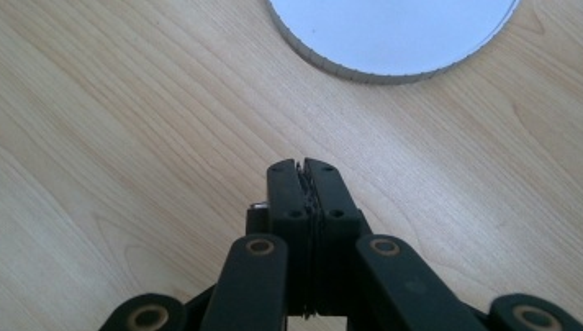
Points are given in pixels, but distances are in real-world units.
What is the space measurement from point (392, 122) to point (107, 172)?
0.621ft

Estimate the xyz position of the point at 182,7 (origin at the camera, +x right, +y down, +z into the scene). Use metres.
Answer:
(-0.074, -0.108, 0.239)

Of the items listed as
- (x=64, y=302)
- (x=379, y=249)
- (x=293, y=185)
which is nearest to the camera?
(x=379, y=249)

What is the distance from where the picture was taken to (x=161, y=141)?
230 millimetres

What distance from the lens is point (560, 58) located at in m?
0.24

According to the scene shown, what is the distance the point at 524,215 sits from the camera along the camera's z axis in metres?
0.23

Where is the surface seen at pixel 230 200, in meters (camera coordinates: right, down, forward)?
(-0.040, 0.023, 0.227)

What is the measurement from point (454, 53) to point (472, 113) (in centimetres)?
4.0

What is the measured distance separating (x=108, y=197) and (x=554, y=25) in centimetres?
31.0

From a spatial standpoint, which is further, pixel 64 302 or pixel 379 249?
pixel 64 302

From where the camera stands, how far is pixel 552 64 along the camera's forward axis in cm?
23.7

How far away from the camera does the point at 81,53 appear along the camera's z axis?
0.773 ft

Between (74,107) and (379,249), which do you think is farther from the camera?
(74,107)

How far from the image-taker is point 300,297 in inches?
3.28

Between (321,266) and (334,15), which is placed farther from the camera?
(334,15)

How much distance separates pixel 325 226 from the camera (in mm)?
82

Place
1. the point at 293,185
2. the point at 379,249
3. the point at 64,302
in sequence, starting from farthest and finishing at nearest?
the point at 64,302, the point at 293,185, the point at 379,249

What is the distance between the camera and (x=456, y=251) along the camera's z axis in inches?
8.89

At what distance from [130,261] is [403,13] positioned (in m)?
0.23

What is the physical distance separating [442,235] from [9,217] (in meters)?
0.28

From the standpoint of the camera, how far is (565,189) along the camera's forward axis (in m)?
0.23

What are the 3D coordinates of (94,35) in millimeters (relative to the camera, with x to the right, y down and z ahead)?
(-136, -90, 237)

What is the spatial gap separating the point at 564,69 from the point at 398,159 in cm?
12.0
